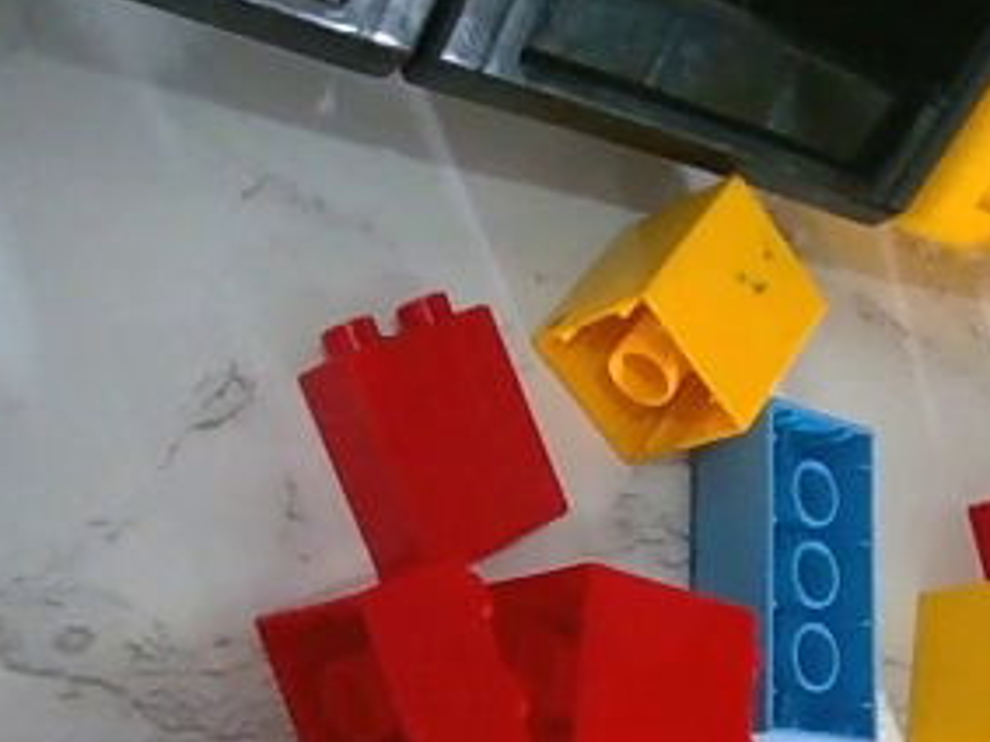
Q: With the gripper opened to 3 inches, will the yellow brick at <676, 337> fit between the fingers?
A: Yes
